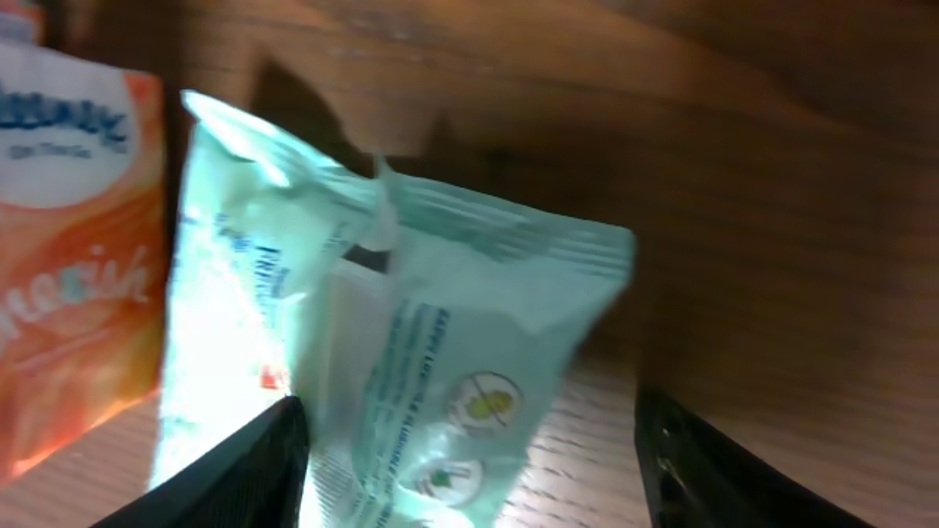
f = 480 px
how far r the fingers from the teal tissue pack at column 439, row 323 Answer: Approximately 3.0 centimeters.
